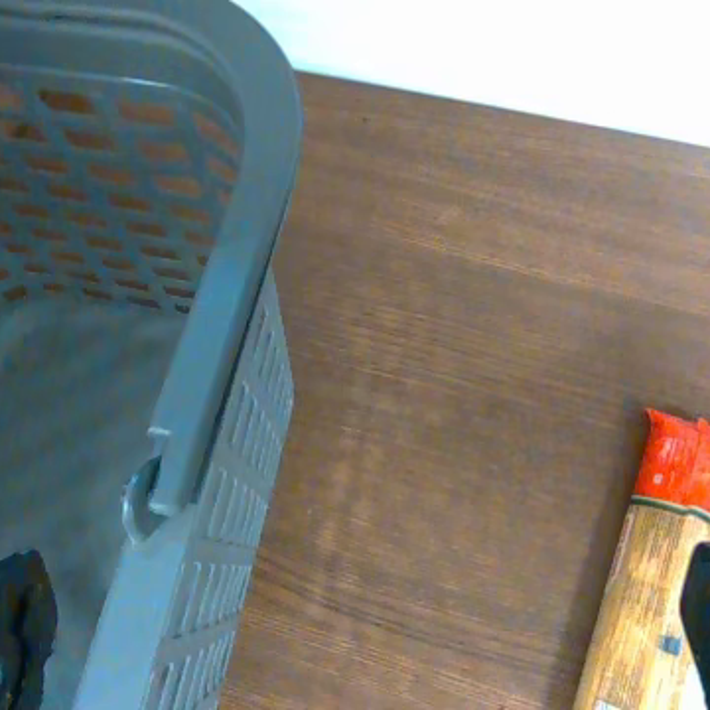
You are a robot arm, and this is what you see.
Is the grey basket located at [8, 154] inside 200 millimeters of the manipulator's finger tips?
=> no
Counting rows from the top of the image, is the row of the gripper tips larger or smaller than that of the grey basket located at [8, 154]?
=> larger
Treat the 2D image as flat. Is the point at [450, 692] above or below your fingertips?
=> below
